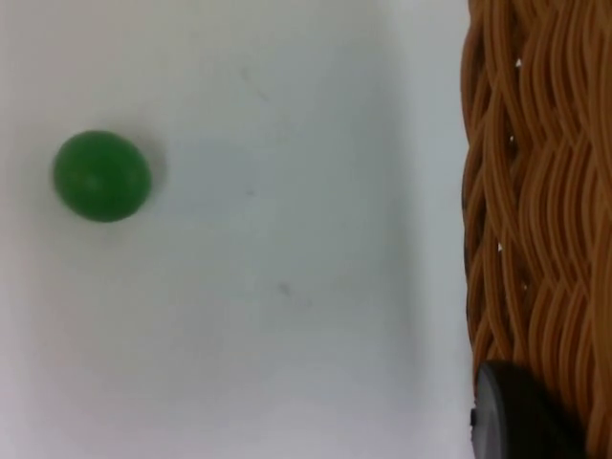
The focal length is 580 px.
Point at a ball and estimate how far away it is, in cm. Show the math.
Position in the image: (100, 176)
Endpoints: (81, 216), (121, 137)
Size in pixels = √((121 − 81)² + (216 − 137)²) = 89 px
Actual size ≈ 4.2 cm
Depth = focal length × actual size / size in pixels = 580 × 4.2 / 89 = 27.4 cm
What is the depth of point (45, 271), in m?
0.29
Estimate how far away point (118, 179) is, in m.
0.27
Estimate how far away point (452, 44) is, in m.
0.41
